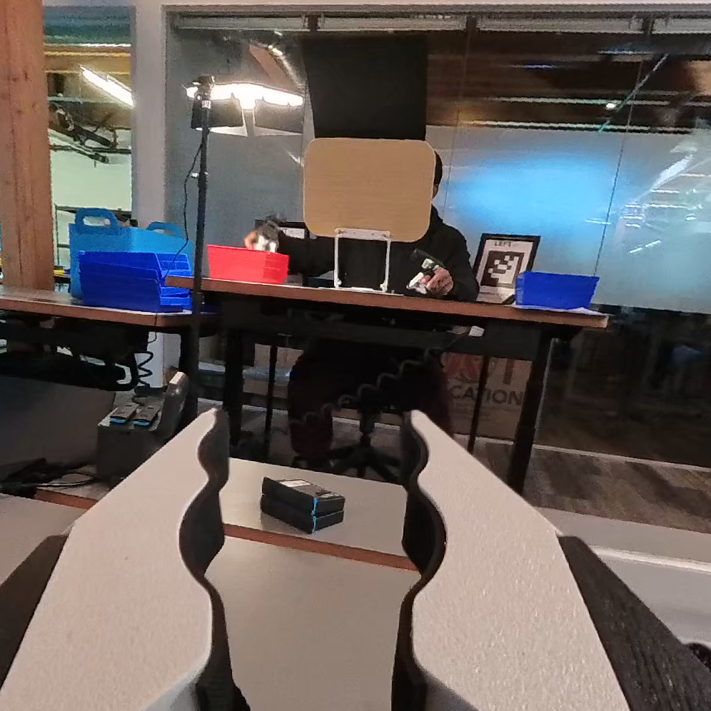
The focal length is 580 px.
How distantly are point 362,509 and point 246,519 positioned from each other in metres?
0.103

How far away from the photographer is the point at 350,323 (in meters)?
1.678

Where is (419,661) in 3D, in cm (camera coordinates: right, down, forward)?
(0.8, 3.9, 6.7)

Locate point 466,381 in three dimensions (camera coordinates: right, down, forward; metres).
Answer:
(0.701, 0.222, 3.792)

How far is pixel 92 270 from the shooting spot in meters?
1.859

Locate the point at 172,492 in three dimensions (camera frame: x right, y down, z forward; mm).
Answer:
(-33, 26, 99)

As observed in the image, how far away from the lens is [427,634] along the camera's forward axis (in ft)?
0.234

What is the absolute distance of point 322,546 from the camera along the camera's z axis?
15.32 inches

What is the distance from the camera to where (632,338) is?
12.158 ft

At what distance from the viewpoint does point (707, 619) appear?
1.143ft

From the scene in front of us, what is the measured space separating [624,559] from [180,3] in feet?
14.105

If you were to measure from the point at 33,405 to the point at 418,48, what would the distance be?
1204mm

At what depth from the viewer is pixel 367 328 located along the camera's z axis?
165.2cm

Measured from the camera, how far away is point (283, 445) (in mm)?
3024

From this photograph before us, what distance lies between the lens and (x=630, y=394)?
3.733 m
